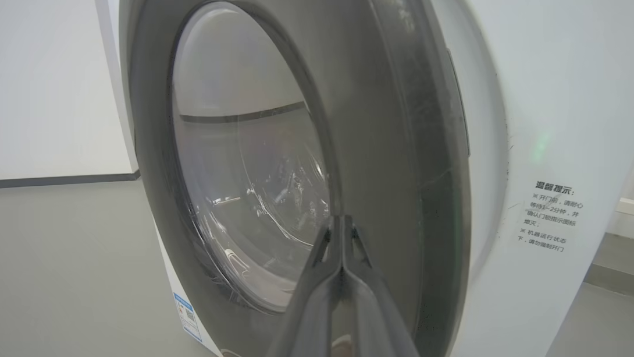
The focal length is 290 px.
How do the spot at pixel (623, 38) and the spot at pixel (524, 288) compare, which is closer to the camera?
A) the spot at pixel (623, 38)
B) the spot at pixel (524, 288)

A

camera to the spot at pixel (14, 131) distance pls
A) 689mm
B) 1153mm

B

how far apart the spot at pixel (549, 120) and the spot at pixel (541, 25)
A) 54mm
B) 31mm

A

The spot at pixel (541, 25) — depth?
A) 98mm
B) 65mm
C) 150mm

C

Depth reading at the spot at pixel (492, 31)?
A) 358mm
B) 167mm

B

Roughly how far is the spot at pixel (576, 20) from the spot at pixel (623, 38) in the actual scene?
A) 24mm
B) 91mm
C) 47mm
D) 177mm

A

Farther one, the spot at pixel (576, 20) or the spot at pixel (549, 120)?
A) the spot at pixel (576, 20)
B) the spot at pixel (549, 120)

B

